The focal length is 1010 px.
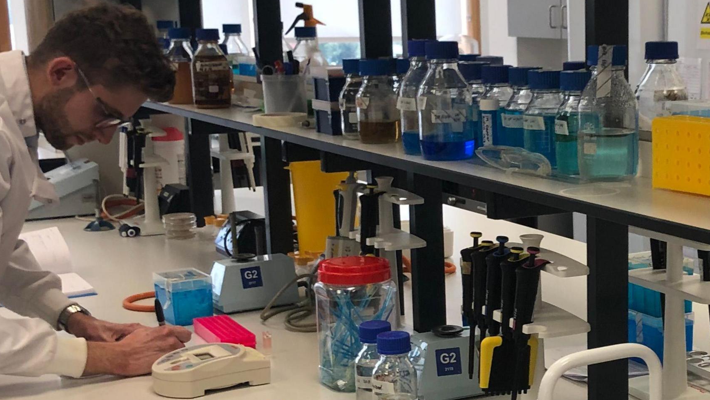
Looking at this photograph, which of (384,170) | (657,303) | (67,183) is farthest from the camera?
(67,183)

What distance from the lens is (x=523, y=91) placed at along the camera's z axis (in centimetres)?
178

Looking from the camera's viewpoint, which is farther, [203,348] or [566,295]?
[566,295]

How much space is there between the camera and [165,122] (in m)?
3.83

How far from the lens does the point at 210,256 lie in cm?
313

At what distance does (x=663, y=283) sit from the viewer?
1.77 meters

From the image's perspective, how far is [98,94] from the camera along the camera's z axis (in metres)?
1.95

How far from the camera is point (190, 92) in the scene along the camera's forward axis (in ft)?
10.4

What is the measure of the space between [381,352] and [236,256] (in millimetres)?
1057

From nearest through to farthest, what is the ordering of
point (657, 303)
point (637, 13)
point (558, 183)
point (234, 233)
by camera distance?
1. point (558, 183)
2. point (657, 303)
3. point (234, 233)
4. point (637, 13)

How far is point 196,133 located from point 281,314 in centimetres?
95

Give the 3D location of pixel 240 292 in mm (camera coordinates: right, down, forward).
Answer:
(-288, 233, 2524)

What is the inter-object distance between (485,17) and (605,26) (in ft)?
19.2

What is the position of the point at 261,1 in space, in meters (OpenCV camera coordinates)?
(-0.28, -0.58, 2.96)

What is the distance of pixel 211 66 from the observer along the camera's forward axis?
295cm

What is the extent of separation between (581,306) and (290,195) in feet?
2.81

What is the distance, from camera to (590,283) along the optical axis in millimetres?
1694

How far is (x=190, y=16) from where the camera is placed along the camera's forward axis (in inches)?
142

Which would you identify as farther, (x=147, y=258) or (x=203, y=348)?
(x=147, y=258)

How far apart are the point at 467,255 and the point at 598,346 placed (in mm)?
266

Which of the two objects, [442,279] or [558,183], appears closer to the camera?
[558,183]

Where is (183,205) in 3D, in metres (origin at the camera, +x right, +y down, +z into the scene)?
(-0.62, 0.02, 3.64)

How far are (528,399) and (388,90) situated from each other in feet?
2.39
